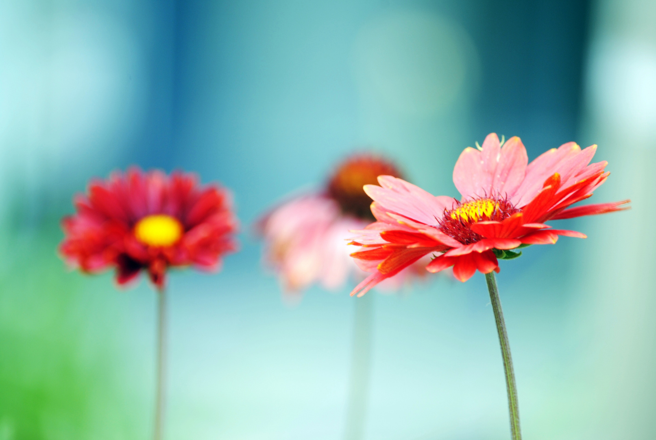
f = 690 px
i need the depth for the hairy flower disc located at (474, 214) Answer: 7.4 inches
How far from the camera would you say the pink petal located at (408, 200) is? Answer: 7.2 inches
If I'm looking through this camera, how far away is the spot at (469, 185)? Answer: 7.7 inches
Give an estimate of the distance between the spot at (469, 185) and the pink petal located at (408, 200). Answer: 0.9 inches
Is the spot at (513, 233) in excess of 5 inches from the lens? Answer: Yes
